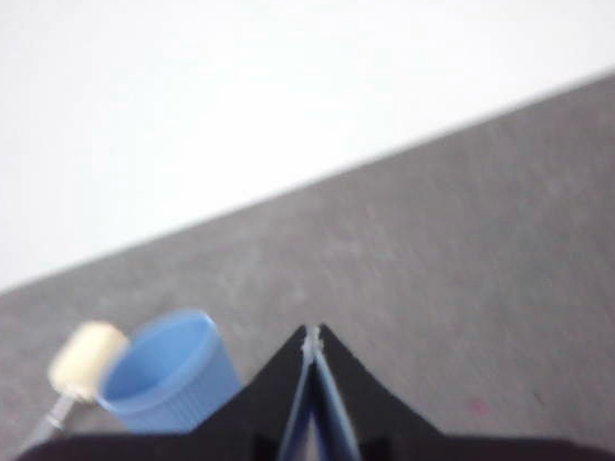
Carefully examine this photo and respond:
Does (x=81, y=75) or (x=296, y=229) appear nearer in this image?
(x=296, y=229)

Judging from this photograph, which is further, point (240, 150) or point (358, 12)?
point (240, 150)

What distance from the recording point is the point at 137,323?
24.82 inches

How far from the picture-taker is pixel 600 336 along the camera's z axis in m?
0.323

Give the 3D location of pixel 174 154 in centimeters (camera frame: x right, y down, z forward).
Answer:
(-21.8, -12.5, 82.2)

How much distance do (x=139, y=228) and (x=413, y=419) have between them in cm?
87.2

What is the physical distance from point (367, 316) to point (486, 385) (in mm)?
137

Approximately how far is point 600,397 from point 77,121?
798mm

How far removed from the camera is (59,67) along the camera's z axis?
0.775 meters

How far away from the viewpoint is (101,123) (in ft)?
2.653

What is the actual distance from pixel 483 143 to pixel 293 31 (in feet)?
1.009

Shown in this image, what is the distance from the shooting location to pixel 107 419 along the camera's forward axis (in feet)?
1.558

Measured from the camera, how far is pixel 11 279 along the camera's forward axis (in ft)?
3.202

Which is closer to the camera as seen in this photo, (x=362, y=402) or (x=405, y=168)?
(x=362, y=402)

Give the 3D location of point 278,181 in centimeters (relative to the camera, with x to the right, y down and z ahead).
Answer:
(-4.9, -8.1, 82.7)

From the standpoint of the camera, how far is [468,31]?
2.267 feet

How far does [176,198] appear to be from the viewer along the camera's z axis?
0.860 meters

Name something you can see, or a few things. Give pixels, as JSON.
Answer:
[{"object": "cup", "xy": [168, 370]}]
